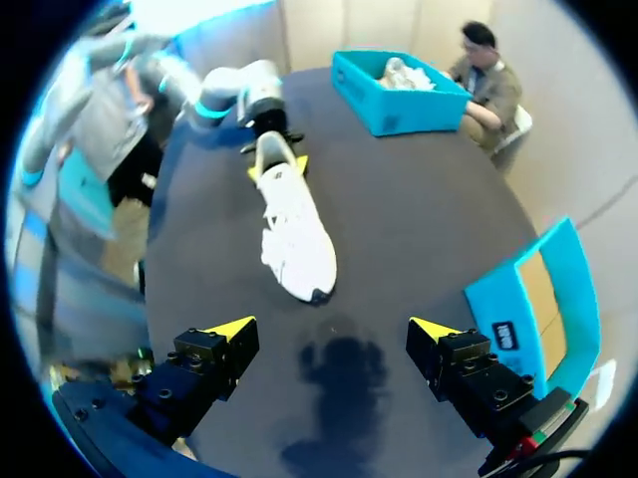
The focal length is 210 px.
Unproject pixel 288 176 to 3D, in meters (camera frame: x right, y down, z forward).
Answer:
(-0.070, -0.106, 0.311)

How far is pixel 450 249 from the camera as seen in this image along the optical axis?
360 mm

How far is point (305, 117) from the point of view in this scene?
52.0 centimetres

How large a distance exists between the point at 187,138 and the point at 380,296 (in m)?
0.758

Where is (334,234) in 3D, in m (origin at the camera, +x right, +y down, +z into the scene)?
(0.002, -0.019, 0.375)

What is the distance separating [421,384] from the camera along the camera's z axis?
269 mm

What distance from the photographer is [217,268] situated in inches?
13.93

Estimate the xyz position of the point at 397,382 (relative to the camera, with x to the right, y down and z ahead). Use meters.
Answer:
(0.103, 0.222, 0.274)

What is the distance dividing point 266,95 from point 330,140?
195mm

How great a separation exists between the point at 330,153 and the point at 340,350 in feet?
1.331

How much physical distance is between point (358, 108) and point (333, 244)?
0.405 m

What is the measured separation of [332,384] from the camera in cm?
27.7

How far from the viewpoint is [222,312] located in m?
0.322

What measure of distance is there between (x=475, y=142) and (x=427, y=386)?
2.192ft

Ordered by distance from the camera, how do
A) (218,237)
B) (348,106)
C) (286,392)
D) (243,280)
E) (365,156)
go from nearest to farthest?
(286,392), (243,280), (218,237), (365,156), (348,106)

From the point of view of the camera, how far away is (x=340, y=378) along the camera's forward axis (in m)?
0.281

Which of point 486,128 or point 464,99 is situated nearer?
point 464,99

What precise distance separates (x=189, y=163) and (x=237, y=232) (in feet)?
1.064

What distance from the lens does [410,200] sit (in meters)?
0.402

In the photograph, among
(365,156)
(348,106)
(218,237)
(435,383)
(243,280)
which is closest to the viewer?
(435,383)

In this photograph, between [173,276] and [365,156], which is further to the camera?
[365,156]

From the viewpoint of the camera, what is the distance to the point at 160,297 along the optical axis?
0.328 metres

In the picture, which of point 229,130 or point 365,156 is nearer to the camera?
point 365,156
